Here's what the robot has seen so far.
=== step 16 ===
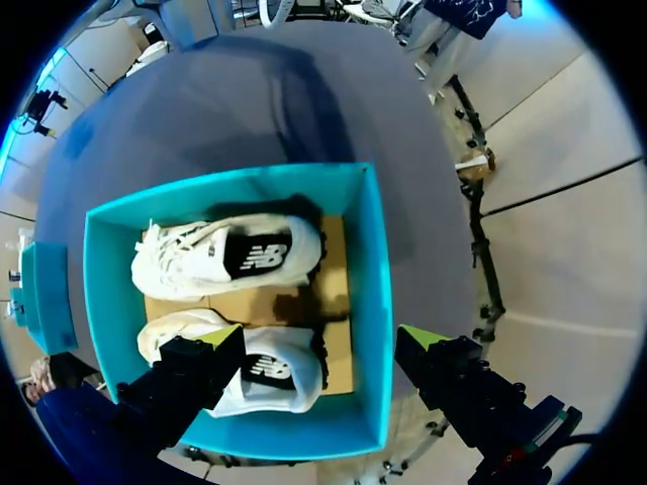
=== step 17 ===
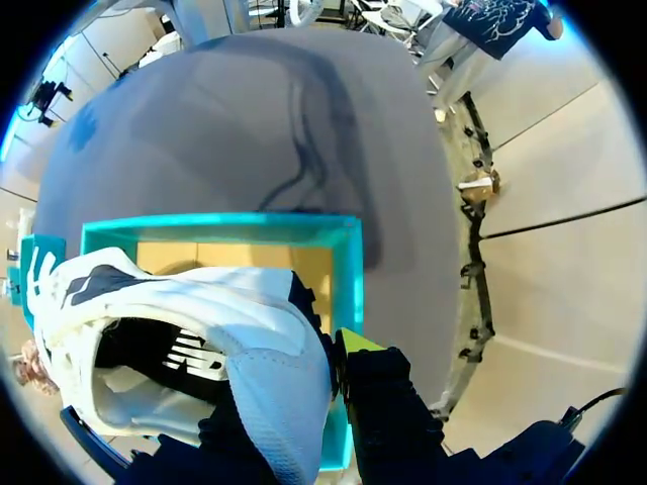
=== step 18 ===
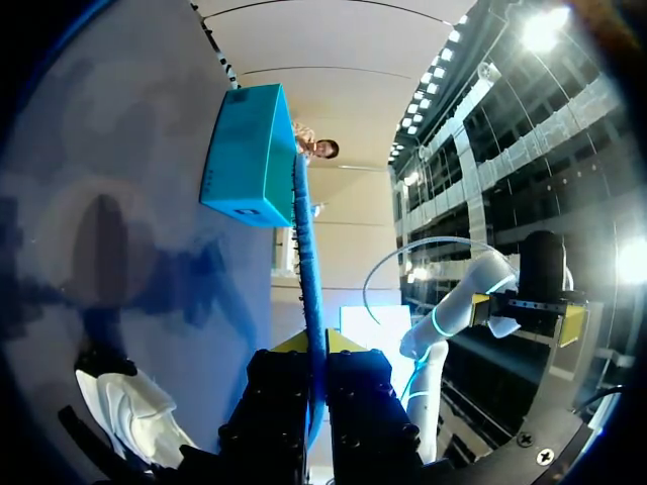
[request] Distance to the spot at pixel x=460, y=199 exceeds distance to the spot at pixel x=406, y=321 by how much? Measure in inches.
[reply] Roughly 90.2 inches.
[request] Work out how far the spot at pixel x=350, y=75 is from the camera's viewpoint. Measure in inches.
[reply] Roughly 57.3 inches.
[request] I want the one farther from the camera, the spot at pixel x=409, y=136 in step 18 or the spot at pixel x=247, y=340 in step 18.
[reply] The spot at pixel x=409, y=136 in step 18.
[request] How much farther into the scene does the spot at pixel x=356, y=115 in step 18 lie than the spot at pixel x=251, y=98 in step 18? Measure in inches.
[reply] Roughly 64.5 inches.
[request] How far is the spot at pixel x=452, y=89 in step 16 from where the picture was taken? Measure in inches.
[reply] Roughly 50.7 inches.
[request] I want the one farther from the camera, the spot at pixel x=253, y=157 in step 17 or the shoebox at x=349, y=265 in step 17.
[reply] The spot at pixel x=253, y=157 in step 17.
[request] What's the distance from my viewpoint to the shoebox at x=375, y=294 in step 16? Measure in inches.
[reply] Roughly 7.2 inches.
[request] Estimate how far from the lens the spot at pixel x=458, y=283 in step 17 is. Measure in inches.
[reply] Roughly 13.0 inches.
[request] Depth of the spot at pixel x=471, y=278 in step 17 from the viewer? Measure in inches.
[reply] Roughly 45.3 inches.
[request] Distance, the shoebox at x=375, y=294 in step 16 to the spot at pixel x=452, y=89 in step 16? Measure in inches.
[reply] Roughly 86.8 inches.
